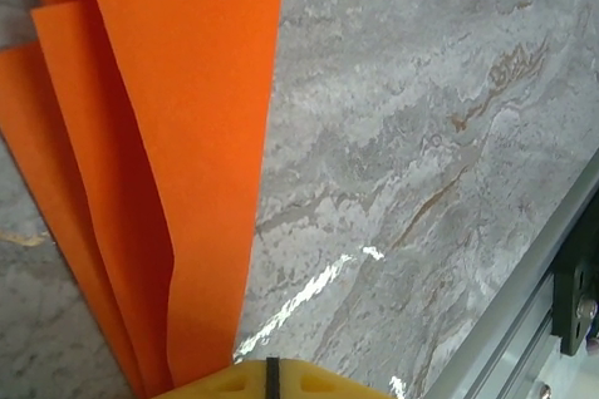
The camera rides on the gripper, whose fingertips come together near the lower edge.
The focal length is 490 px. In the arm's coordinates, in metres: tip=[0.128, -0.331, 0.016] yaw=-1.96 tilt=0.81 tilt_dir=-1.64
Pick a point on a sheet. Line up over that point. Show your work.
Sheet: at (190, 89)
Spot straight below the gripper: (247, 374)
Offset right in the picture ≈ -0.015 m
Offset up in the picture ≈ 0.054 m
Picture right, in the arm's axes = (cos(yaw), sin(yaw)) = (cos(-1.96), sin(-1.96)) = (-0.379, -0.925)
Picture up, in the arm's axes = (-sin(yaw), cos(yaw)) = (0.925, -0.379)
Move = offset right · picture right + offset up · picture up = -0.015 · (-0.379, -0.925) + 0.054 · (0.925, -0.379) = (0.056, -0.007) m
Goal = tip + move = (0.128, -0.331) + (0.056, -0.007) = (0.184, -0.338) m
Distance to move = √(0.056² + (-0.007)²) = 0.056 m
Lined up to begin with (within 0.02 m)? 0.056 ≥ 0.02, so no
